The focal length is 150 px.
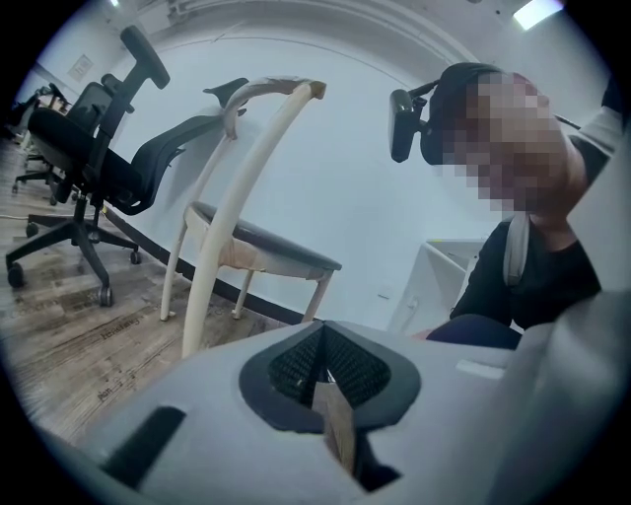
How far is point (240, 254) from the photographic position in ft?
0.604

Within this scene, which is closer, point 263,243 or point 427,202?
point 263,243

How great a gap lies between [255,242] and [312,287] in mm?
615

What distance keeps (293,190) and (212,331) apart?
735 millimetres

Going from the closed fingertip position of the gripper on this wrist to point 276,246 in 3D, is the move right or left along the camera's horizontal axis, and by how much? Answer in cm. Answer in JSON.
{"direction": "left", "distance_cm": 7.3}

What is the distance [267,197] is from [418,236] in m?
0.930

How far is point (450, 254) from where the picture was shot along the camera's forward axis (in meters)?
0.822

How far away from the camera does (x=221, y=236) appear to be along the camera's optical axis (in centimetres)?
15.8

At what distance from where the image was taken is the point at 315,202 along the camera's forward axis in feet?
2.494

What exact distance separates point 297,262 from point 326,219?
1.762ft

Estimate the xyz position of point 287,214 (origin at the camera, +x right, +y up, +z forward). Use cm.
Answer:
(-16.1, 18.7, 74.6)

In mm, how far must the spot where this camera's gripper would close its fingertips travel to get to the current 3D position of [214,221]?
166

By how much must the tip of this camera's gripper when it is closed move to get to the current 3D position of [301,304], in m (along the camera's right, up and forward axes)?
(-0.102, -0.234, 0.662)

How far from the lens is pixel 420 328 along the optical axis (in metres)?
0.898

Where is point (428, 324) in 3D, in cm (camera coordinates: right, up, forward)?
(82.5, -55.3, 90.9)

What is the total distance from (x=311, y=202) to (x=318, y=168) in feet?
0.668

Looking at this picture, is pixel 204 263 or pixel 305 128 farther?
pixel 305 128

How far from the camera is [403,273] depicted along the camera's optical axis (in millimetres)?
849

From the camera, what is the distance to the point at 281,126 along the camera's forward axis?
6.31 inches

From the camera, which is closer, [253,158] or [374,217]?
[253,158]

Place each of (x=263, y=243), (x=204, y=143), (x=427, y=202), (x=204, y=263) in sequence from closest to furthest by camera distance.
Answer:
(x=204, y=263)
(x=263, y=243)
(x=204, y=143)
(x=427, y=202)

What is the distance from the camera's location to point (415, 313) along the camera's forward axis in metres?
0.878

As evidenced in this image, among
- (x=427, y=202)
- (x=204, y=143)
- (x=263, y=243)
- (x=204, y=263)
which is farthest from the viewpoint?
(x=427, y=202)

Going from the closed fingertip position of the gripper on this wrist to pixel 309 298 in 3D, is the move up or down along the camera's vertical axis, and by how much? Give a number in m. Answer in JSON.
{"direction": "down", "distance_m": 0.202}

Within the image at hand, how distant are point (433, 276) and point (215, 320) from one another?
1.292 meters

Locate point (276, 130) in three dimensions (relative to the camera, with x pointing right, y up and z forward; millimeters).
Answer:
(-55, 156, 159)

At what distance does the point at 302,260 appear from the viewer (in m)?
0.281
